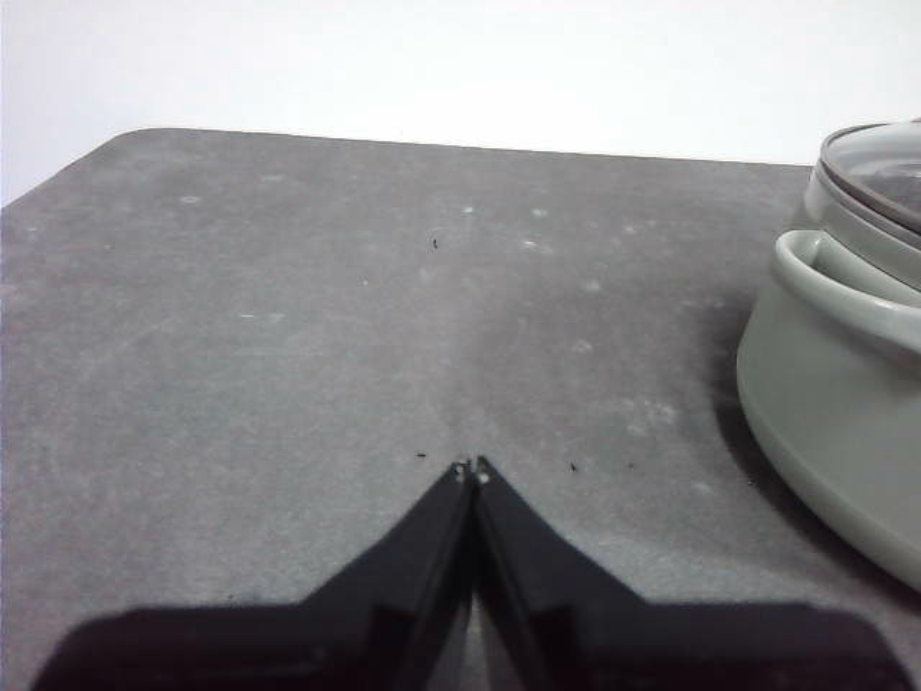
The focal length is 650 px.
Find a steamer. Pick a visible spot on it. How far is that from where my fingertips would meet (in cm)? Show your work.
Where the fingertips would meet: pixel (470, 478), depth ≈ 13.3 cm
Steamer: pixel (842, 389), depth ≈ 24.2 cm
Forward = object depth − fingertip depth = 24.2 − 13.3 = 10.9 cm
Right of the fingertips ≈ 13.7 cm
Down from the fingertips ≈ -1.1 cm
Straight-line distance = √(forward² + right² + down²) = √(10.9² + 13.7² + (-1.1)²) = 17.5 cm
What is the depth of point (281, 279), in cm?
44.2
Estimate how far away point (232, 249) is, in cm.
47.5
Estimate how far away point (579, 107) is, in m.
0.73
